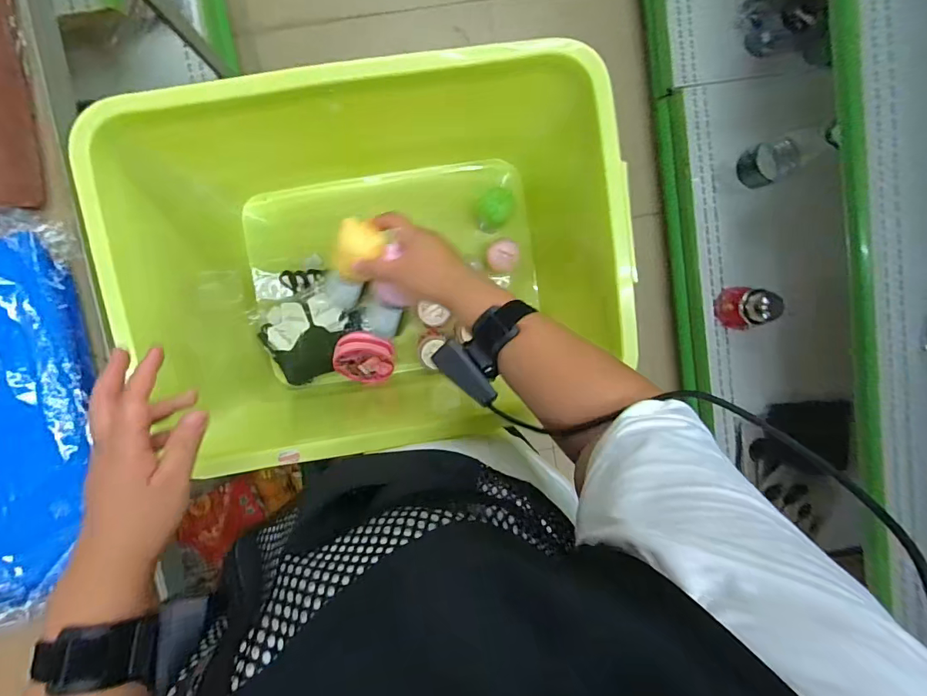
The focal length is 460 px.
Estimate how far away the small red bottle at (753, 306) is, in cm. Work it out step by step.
Opposite edges: (713, 308), (785, 308)
Real size ≈ 16.0 cm
Size in pixels = 785 - 713 = 72 px
Distance from the camera = focal length · real size / size in pixels = 460 · 16.0 / 72 = 102.2 cm
